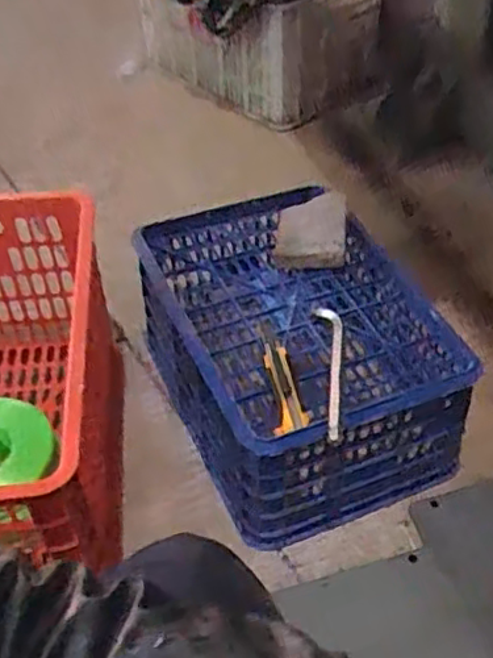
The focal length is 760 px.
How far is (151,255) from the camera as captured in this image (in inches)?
45.12

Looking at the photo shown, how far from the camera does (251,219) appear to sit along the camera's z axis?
119.3 centimetres

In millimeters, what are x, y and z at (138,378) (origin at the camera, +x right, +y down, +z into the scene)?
(-164, 79, 1198)

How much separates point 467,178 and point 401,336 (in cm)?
74.8

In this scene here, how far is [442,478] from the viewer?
1.028m

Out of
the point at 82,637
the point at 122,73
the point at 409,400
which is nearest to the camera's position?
the point at 82,637

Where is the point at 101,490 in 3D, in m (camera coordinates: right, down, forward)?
(-0.178, 0.200, 0.947)

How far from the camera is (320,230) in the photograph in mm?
1165

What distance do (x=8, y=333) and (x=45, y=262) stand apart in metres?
0.149

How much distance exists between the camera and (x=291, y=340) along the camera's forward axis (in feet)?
3.333

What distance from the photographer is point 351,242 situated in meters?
1.148

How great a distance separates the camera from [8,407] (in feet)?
3.281

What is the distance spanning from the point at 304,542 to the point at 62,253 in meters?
0.531

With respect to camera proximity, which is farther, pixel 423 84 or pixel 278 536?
pixel 423 84

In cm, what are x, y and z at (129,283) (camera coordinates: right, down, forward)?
(-20.2, -7.5, 138.4)

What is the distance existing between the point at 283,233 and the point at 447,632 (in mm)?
627

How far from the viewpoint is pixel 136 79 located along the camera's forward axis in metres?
1.924

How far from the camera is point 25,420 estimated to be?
1002 millimetres

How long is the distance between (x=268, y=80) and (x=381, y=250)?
2.557 feet

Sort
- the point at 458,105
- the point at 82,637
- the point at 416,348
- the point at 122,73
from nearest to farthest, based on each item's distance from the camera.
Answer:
the point at 82,637
the point at 416,348
the point at 458,105
the point at 122,73

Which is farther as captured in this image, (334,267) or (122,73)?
(122,73)

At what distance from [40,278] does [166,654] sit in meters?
0.913
